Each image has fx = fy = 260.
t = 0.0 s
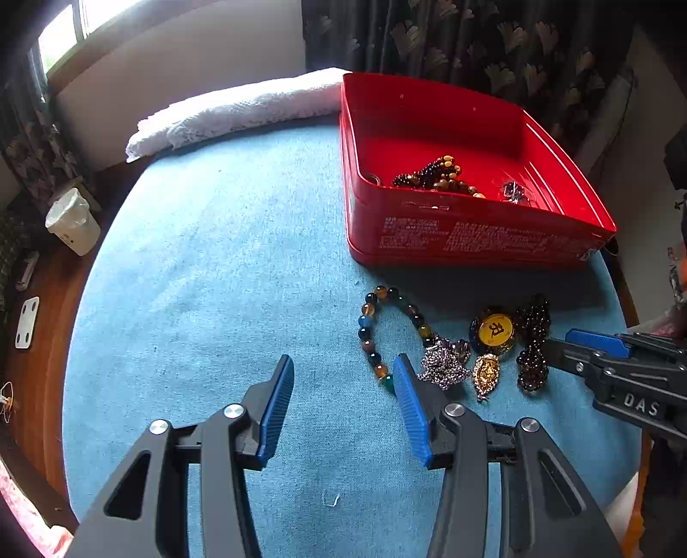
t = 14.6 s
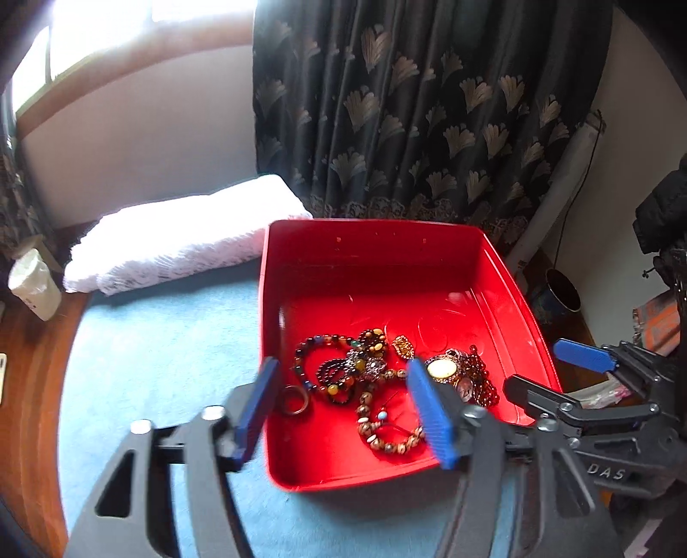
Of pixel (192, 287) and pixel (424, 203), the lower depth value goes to pixel (192, 287).
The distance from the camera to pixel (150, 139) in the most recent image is 0.64 m.
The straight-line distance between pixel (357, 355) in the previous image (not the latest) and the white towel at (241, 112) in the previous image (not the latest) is 0.30 m.
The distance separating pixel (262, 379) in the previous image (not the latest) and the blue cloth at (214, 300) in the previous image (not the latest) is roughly 0.06 m.
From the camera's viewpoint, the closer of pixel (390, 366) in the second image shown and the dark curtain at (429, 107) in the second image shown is pixel (390, 366) in the second image shown.
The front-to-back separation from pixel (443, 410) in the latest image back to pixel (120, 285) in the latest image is 0.15 m.
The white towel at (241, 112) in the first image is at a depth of 0.25 m.
